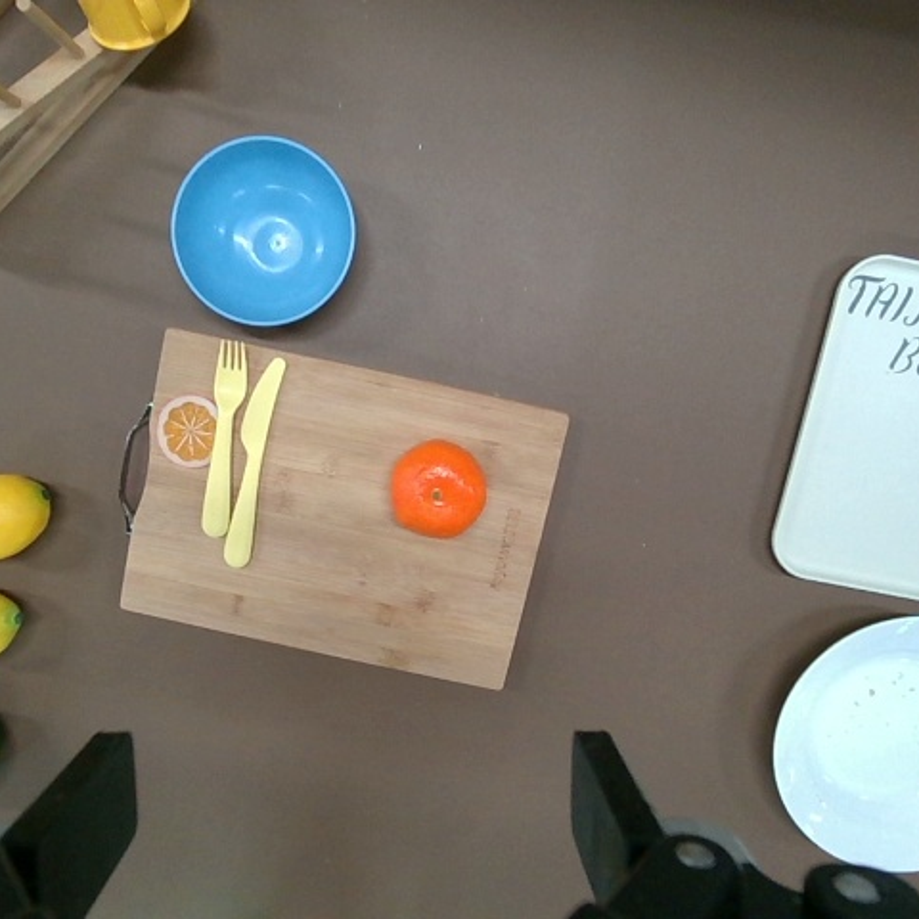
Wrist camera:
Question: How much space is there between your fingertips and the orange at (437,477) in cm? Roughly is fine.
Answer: 39 cm

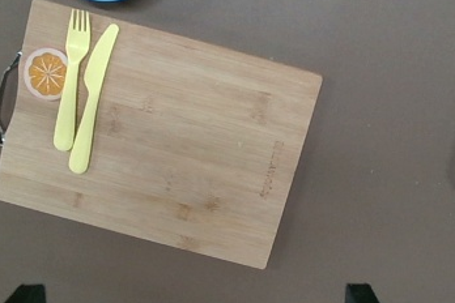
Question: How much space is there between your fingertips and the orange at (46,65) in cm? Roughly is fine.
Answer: 45 cm

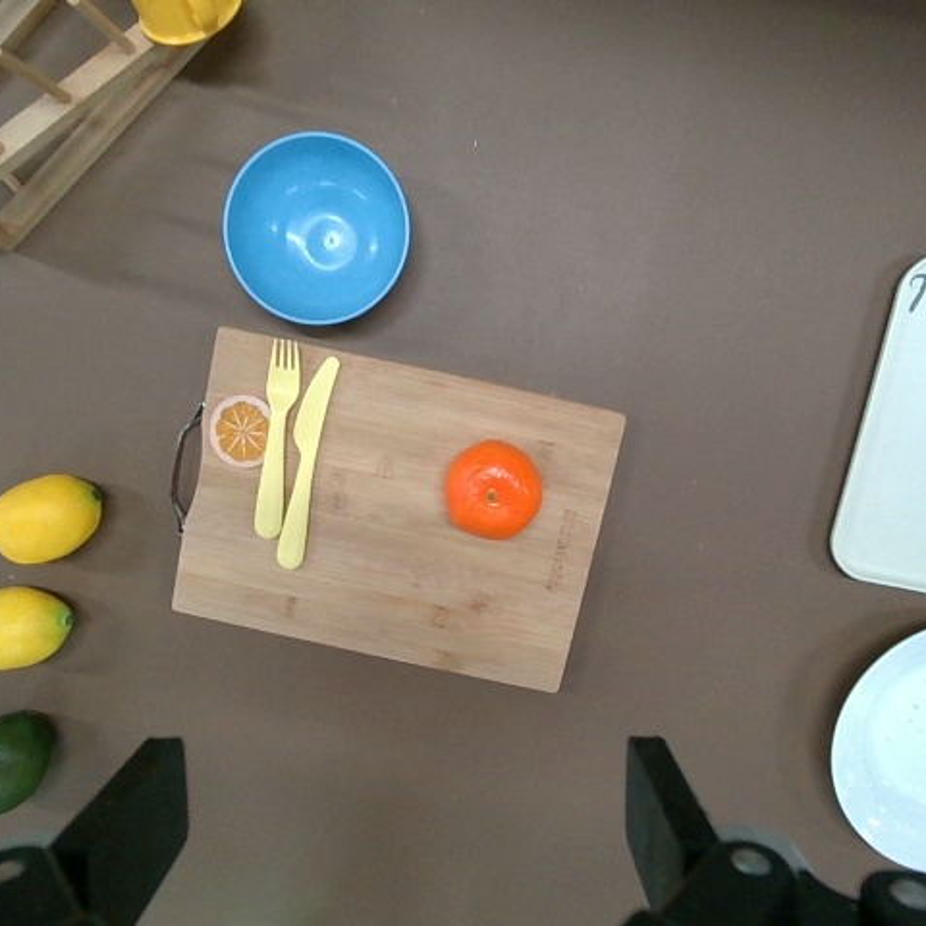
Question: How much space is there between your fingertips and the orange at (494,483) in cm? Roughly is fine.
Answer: 38 cm

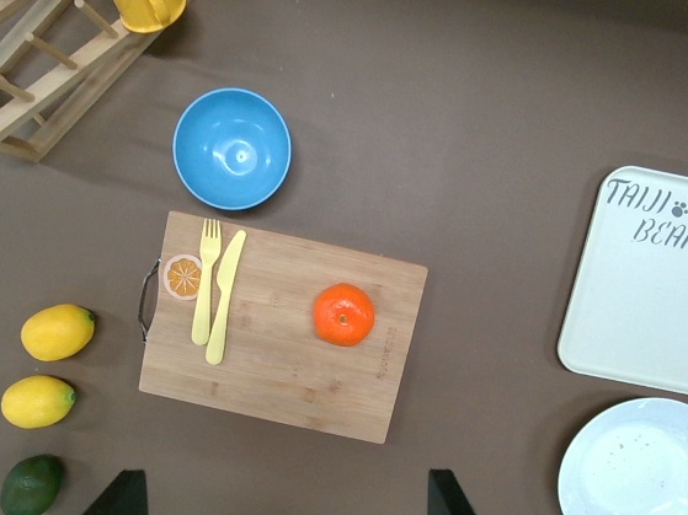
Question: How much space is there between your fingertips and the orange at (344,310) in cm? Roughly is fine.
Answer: 39 cm

